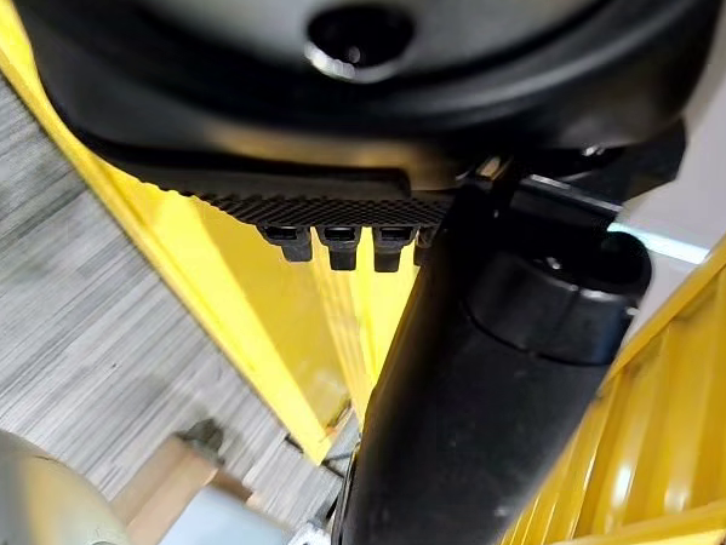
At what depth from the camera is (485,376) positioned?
0.196ft

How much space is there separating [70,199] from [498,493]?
2.639ft

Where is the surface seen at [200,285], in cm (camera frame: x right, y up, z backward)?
(-30.9, -2.5, -71.5)

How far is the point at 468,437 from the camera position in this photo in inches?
2.52

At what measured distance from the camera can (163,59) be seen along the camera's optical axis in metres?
0.047

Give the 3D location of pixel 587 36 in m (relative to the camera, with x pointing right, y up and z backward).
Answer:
(0.025, 0.026, -0.041)

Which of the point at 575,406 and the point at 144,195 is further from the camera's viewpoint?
the point at 144,195

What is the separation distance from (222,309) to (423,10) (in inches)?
31.59

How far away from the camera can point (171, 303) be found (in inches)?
35.22

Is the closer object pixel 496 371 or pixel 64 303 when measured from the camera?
pixel 496 371

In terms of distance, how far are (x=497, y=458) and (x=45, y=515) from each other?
0.243 m

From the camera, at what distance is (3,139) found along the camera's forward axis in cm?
55.8

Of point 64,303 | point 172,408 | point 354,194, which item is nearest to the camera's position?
point 354,194

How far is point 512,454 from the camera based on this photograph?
0.063 m

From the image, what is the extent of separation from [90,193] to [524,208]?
0.809 meters

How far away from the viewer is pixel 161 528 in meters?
0.891

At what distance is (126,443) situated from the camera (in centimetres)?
93.5

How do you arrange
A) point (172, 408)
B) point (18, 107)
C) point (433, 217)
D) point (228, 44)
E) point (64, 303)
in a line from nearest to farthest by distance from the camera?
point (228, 44) < point (433, 217) < point (18, 107) < point (64, 303) < point (172, 408)

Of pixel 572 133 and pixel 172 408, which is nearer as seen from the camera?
pixel 572 133

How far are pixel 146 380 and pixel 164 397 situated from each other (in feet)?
0.307

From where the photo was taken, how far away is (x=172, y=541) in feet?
2.846

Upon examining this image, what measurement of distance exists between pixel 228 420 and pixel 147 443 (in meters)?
0.292

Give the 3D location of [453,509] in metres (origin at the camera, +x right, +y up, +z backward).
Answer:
(0.018, -0.047, -0.071)
